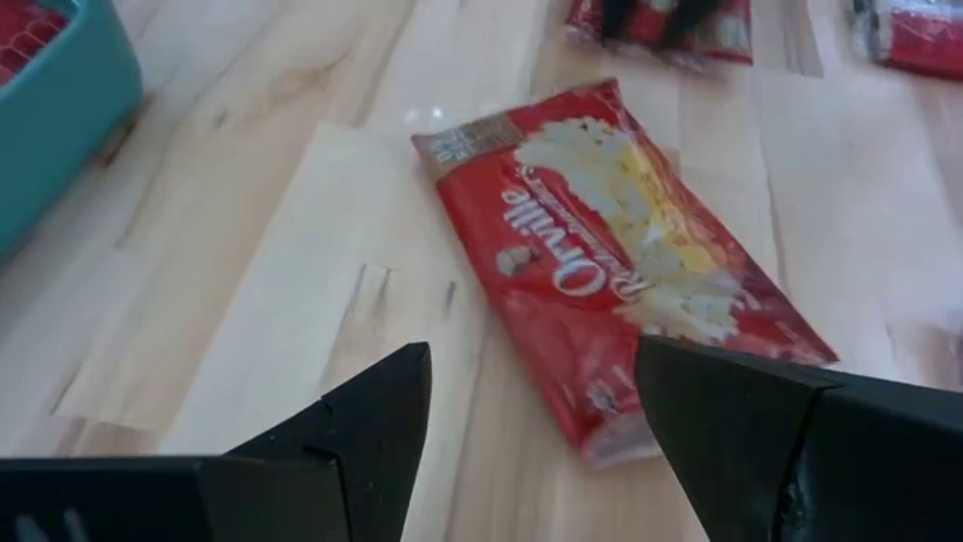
[request] How far across, left or right, is the red bag at column 607, row 258 from the jaws?
A) right: 0.038 metres
B) left: 0.038 metres
[reply] A
[request] In this wrist-cam shot, should you move up or down to point straight at the teal basket at column 71, row 95?
A) up
B) down
[reply] A
[request] Current distance from fingertips to the popcorn bag at column 908, row 30?
A) 0.367 metres
B) 0.088 metres
C) 0.043 metres
D) 0.180 metres
[reply] A
[request] Which way is the teal basket at column 71, row 95 from the gripper, left or right?
A) right
B) left
[reply] B
[request] How deep is the teal basket at column 71, row 95 relative to the fingertips, in the gripper's pointing direction?
A) 0.049 metres
B) 0.104 metres
C) 0.222 metres
[reply] B
